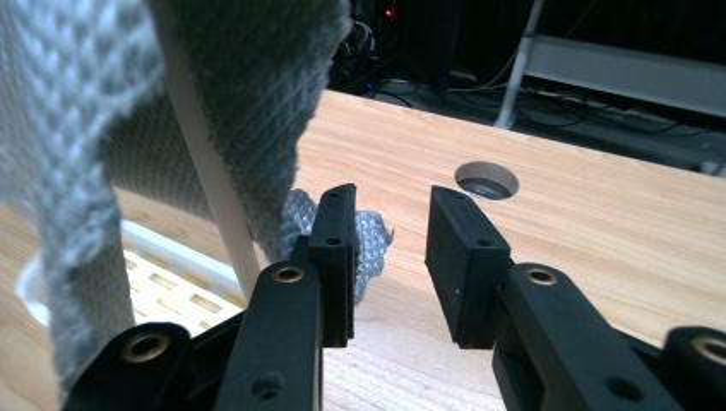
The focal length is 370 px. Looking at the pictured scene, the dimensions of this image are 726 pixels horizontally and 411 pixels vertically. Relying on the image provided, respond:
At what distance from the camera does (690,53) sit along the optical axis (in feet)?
4.58

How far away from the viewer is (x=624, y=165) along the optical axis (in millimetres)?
310

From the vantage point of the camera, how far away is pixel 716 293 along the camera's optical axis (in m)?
0.22

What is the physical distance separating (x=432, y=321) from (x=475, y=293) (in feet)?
0.44

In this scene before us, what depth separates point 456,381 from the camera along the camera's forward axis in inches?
7.06

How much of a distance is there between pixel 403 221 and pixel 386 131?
0.399 ft

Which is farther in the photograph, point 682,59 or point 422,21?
point 422,21

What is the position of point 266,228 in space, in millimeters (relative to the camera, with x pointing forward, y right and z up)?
(91, -24, -6)

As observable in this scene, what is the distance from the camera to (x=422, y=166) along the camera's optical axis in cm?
31.0

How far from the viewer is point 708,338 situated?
5.8 cm

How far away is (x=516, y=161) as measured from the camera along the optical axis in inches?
12.38

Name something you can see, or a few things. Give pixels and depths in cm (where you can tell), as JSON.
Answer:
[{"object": "white rod", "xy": [209, 184], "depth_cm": 7.7}, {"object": "cloth", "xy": [238, 77]}]

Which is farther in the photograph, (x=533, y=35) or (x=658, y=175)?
(x=533, y=35)

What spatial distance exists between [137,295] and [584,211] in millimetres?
295

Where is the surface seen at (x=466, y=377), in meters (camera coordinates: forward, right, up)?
(0.180, 0.051, -0.084)

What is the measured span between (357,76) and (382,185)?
4.899 ft

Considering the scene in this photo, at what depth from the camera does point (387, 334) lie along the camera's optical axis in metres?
0.20

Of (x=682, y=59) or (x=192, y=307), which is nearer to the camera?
(x=192, y=307)
